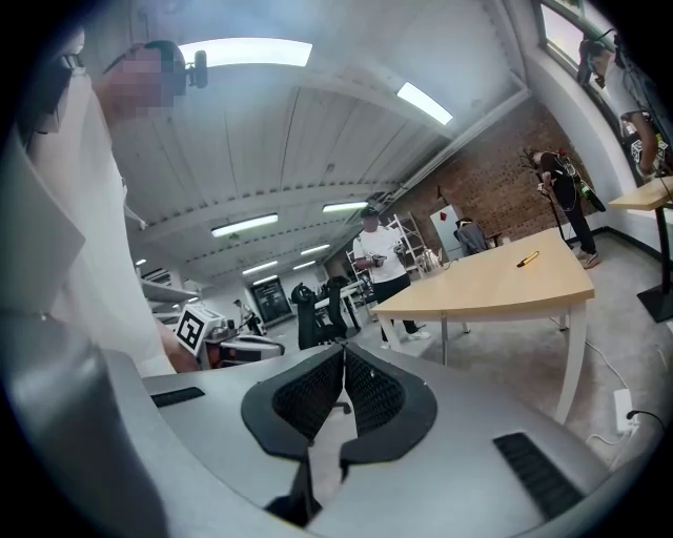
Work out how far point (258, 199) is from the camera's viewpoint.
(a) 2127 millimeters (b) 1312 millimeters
(a) 2127 millimeters
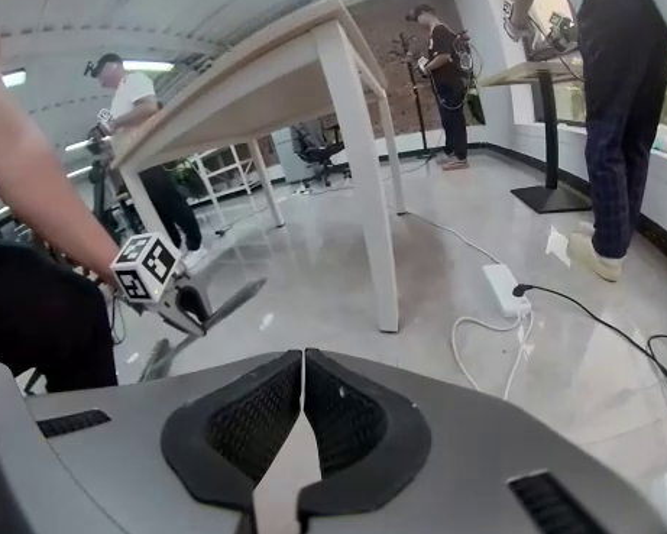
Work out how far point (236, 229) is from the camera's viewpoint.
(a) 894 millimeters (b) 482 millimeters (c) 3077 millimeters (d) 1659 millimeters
(d) 1659 millimeters
